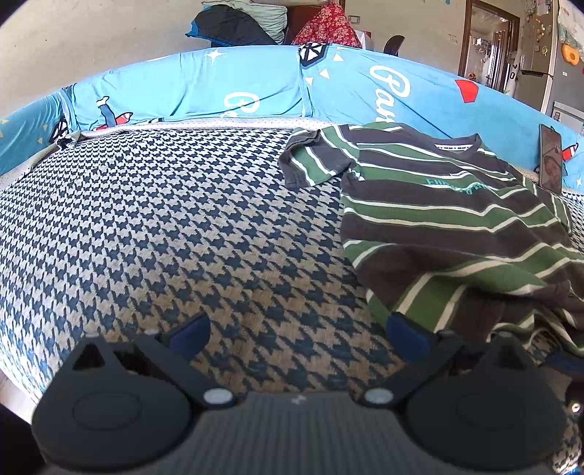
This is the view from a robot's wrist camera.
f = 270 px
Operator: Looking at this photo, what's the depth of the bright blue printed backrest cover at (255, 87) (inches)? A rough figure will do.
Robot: 19
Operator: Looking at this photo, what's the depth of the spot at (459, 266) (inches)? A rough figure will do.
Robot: 7
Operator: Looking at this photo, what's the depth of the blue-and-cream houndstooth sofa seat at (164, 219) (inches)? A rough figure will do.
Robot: 11
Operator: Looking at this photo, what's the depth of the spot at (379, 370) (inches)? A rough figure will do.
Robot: 6
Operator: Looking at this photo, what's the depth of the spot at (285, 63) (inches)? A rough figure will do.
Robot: 17
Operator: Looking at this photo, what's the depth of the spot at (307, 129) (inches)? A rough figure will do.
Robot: 18
